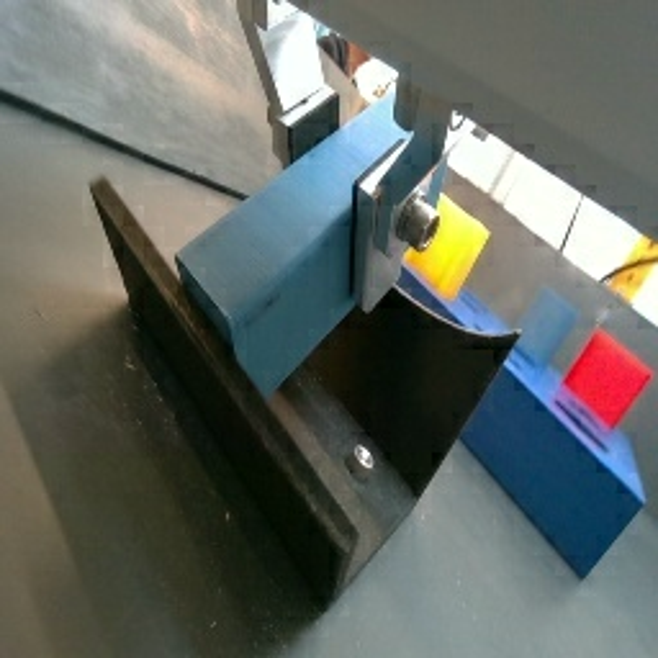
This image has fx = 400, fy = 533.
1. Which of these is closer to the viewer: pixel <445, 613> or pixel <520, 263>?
The closer one is pixel <445, 613>.
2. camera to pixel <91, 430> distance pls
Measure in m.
I'd estimate 0.112 metres.
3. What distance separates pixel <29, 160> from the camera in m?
It's about 0.197 metres away.
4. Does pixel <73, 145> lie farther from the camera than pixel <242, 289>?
Yes.
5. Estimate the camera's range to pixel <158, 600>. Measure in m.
Roughly 0.092 metres from the viewpoint.
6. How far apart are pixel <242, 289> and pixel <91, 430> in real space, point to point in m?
They're about 0.053 metres apart.
